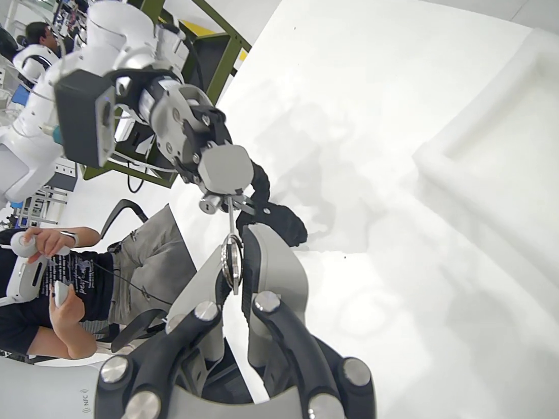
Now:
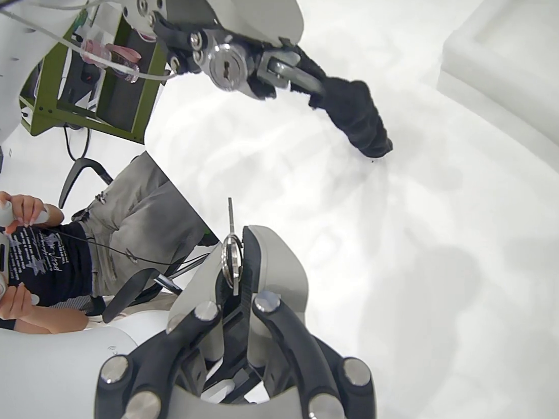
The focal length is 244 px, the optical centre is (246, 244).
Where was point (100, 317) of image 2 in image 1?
[109, 345]
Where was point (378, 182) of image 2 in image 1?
[348, 279]
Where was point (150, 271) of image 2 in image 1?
[158, 312]
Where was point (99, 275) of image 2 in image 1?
[117, 304]
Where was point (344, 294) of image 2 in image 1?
hidden
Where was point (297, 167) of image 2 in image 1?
hidden
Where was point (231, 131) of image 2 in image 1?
hidden
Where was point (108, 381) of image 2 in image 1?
on the gripper
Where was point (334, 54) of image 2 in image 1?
[323, 148]
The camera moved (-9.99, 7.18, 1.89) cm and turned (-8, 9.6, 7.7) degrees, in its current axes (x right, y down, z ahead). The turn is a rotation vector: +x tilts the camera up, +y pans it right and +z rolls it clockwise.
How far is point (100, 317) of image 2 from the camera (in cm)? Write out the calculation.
Same point in image 1: (109, 345)
Lens distortion: small
With the camera's turn undone = (109, 345) rotated by (8, -9.6, -7.7) degrees = (73, 337)
Shift in x = 73 - 100 = -27 px
Pixels from centre = 73 - 246 = -173 px
Depth = (focal length × move right - pixels from centre × move ahead) / shift = (244 × (-9.99) - (-173) × 1.89) / (-27) = (-2437.56 - (-326.97)) / (-27) = -2110.59 / (-27) = 78.2 cm
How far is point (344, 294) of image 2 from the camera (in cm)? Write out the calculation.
Same point in image 1: hidden, so can't triangulate
Depth ≈ 36.2 cm
